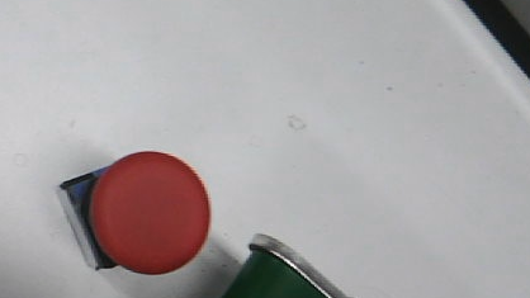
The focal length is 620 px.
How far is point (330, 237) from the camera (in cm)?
29.8
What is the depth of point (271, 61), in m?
0.29
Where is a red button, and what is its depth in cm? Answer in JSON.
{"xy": [148, 211], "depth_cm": 18.9}
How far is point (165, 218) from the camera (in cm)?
19.1
